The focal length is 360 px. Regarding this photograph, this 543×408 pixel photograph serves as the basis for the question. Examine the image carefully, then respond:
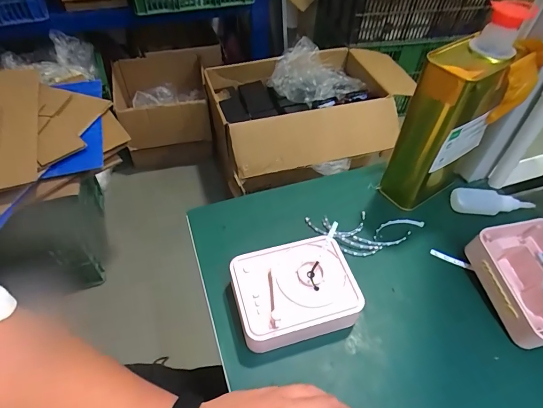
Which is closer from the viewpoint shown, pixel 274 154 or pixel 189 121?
pixel 274 154

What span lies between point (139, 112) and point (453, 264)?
4.022 feet

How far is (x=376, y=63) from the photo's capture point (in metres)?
1.538

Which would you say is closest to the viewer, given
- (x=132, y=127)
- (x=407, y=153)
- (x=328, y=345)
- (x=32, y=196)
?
(x=328, y=345)

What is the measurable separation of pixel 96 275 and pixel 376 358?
100.6 centimetres

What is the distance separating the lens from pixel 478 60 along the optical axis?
1.266ft

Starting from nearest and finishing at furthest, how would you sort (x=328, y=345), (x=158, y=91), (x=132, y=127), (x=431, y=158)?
1. (x=328, y=345)
2. (x=431, y=158)
3. (x=132, y=127)
4. (x=158, y=91)

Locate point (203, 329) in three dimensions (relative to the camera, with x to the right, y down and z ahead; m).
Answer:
(-0.262, 0.482, 1.371)

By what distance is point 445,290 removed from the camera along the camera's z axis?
426 millimetres

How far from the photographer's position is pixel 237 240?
462 millimetres

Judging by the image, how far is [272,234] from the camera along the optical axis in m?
0.470

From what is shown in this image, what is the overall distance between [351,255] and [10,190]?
0.750 meters

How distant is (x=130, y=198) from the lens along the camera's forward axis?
5.113ft

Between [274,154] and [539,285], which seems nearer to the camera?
[539,285]

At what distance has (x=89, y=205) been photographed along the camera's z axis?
4.311 ft

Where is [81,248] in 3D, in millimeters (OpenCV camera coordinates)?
(-560, 131, 1054)

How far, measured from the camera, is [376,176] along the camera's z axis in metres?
0.525

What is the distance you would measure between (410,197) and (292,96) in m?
0.982

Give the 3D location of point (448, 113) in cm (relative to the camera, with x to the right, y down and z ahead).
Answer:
(18.8, -9.6, 38.1)

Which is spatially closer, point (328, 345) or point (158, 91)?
point (328, 345)

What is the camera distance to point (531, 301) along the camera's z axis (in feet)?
1.285

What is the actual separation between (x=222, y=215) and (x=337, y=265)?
167 mm

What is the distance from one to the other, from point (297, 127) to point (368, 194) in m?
0.708
